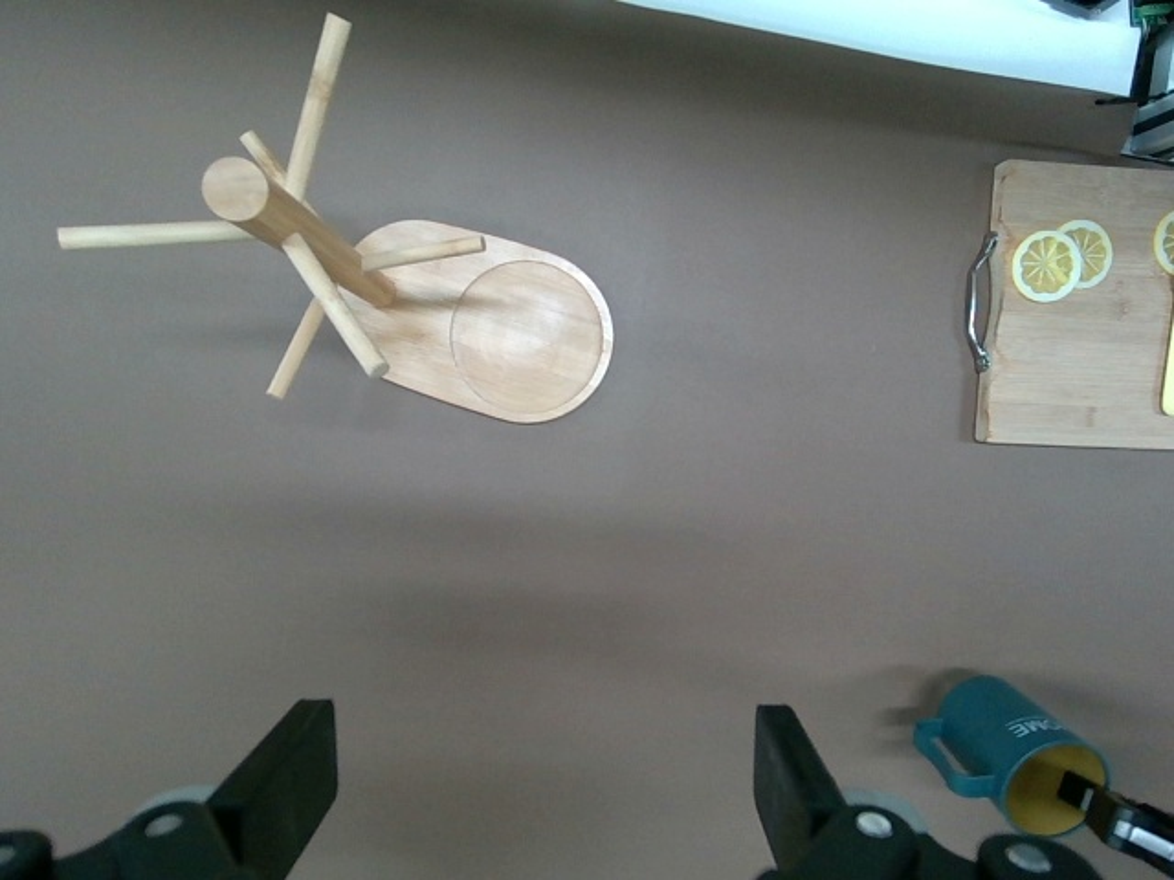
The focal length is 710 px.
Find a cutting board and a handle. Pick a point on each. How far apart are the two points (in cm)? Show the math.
Cutting board: pixel (1077, 362), depth ~ 60.2 cm
Handle: pixel (927, 734), depth ~ 59.6 cm
Gap across the image ~ 34.2 cm
Depth gap = 60.2 - 59.6 = 0.6 cm
Distance = sqrt(gap across the image**2 + depth gap**2) = sqrt(34.2**2 + 0.6**2) = 34.2 cm
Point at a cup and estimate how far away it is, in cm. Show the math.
Location: (993, 743)
Opposite edges: (982, 797), (1045, 711)
Span in the image = sqrt((1045 - 982)**2 + (797 - 711)**2) = 107 px
True span ~ 8.3 cm
Depth = focal length * true span / span in the image = 710 * 8.3 / 107 = 55.1 cm
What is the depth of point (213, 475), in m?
0.555
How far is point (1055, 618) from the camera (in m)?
0.639
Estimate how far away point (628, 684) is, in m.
0.603
